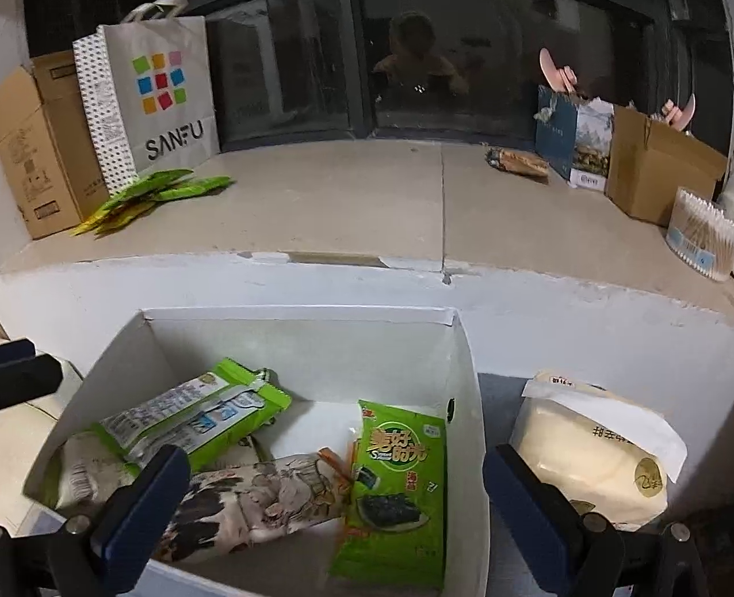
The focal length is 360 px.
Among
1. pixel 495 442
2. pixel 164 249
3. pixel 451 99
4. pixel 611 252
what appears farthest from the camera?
pixel 451 99

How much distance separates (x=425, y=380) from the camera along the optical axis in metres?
0.297

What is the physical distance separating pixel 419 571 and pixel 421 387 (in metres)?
0.160

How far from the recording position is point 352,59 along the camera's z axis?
2.135 feet

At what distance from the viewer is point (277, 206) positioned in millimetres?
428

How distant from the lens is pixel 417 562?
0.177m

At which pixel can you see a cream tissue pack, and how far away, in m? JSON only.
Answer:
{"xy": [592, 455], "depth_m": 0.189}

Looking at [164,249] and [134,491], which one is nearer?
[134,491]

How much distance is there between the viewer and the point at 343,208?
40.7cm

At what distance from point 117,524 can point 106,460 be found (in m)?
0.168

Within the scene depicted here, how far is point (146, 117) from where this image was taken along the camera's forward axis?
563 mm

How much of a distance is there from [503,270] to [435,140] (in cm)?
53.0

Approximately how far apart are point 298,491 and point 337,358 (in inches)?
4.69

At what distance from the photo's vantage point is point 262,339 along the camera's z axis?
11.42 inches

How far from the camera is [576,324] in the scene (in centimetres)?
29.5

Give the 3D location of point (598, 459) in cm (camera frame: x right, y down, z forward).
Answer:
(16.3, 10.2, 18.6)

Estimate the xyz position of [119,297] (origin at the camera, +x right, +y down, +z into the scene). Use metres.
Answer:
(-0.341, -0.012, 0.406)

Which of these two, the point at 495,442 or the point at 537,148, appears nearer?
the point at 495,442
